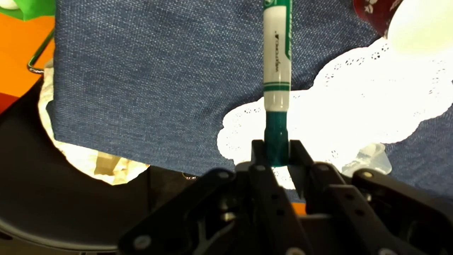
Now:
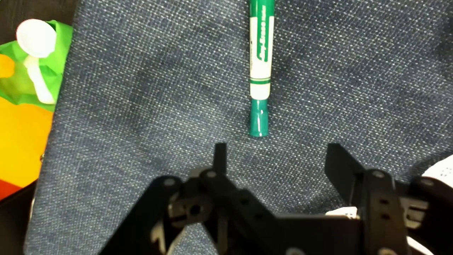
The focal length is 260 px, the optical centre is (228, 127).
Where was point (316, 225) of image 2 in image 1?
on the gripper
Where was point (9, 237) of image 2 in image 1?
[31, 133]
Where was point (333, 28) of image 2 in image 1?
out of view
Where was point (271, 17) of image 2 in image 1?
out of view
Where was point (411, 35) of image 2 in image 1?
out of view
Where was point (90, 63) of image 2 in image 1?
out of view
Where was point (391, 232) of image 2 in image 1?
on the gripper
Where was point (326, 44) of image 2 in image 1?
out of view
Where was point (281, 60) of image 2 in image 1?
out of view
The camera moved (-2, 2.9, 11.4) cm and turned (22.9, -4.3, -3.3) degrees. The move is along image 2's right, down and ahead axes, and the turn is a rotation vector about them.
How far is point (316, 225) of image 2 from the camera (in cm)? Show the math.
In image 1: it moves with the camera, so can't triangulate
Depth ≈ 9.2 cm
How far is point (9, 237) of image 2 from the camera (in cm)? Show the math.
In image 1: (31, 133)
Lens distortion: small
Without the rotation = (31, 133) rotated by (-22.9, 4.3, 3.3) degrees = (43, 229)
Disparity in x = 43 - 9 = 34 px
Pixels from centre = 43 - 228 = -185 px
Depth = (focal length × move right - pixels from centre × move ahead) / disparity = (260 × (-2) - (-185) × 11.4) / 34 = (-520 - (-2109)) / 34 = 1589 / 34 = 46.7 cm
